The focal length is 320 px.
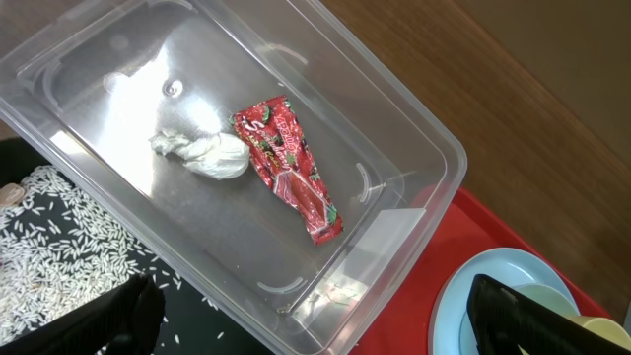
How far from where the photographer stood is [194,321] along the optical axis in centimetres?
25.3

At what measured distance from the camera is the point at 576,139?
419mm

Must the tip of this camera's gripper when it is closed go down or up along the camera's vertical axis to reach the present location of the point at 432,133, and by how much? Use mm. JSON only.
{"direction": "up", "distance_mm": 66}

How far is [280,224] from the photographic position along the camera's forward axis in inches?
11.18

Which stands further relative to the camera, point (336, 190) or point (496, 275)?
point (496, 275)

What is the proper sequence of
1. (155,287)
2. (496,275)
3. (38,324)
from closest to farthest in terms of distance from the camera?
(155,287) < (38,324) < (496,275)

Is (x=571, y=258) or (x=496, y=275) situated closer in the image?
(x=496, y=275)

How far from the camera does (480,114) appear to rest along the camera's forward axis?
1.257 ft

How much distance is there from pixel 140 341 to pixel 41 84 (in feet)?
0.89

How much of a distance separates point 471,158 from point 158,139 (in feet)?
1.07

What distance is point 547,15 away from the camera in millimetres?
424

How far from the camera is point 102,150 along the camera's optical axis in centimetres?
25.7

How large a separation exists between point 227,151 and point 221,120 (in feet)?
0.17

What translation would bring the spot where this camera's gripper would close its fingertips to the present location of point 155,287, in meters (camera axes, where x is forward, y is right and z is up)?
(-0.002, -0.046, 0.002)

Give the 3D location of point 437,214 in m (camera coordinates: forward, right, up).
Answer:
(0.214, 0.081, -0.024)

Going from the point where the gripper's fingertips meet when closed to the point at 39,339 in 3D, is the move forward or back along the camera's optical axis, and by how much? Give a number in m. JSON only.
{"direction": "back", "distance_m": 0.036}

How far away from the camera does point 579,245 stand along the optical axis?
38.5 centimetres

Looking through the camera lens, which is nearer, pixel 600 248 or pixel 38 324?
pixel 38 324

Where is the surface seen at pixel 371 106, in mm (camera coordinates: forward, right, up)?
(261, 45, 58)

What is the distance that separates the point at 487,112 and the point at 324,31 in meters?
0.26

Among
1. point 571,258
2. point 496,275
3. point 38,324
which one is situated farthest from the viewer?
point 571,258

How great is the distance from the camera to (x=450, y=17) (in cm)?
39.9

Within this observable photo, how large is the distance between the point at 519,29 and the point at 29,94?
20.98 inches

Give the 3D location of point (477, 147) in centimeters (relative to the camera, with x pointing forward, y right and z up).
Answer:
(37.2, 18.8, 3.6)

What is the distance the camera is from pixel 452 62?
1.268ft

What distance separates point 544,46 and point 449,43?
14.2cm

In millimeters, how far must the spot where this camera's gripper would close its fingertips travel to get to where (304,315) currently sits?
181
